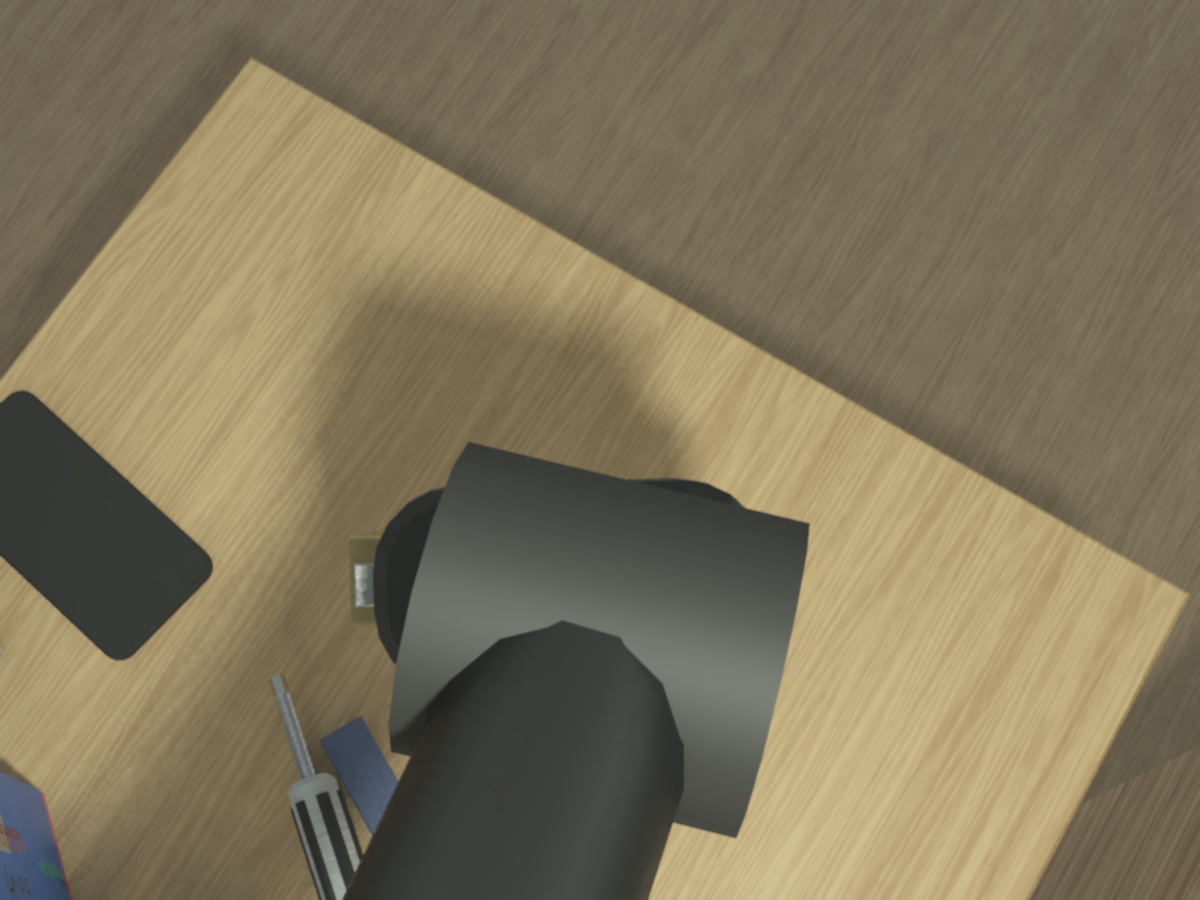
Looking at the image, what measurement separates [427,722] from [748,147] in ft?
5.892

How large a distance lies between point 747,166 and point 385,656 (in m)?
1.254

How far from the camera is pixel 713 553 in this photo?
339 millimetres

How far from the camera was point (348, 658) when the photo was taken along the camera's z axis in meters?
0.920

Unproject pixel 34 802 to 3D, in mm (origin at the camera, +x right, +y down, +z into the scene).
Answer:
(-272, 169, 872)

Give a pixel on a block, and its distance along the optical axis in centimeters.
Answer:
(361, 769), 89.0 centimeters

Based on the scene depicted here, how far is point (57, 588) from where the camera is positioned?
921mm

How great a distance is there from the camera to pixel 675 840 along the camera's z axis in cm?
89.3

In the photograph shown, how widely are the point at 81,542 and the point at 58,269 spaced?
1.164m

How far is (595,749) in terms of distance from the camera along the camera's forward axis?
1.025ft

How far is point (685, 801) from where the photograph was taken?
0.340 m

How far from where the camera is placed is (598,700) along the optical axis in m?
0.319

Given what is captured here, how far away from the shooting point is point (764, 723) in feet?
1.081

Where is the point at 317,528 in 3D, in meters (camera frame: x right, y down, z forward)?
(-0.147, 0.041, 0.941)

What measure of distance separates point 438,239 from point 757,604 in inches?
27.04

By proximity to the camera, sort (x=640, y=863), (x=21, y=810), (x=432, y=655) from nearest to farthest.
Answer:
(x=640, y=863) → (x=432, y=655) → (x=21, y=810)

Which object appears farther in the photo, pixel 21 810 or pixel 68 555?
pixel 68 555
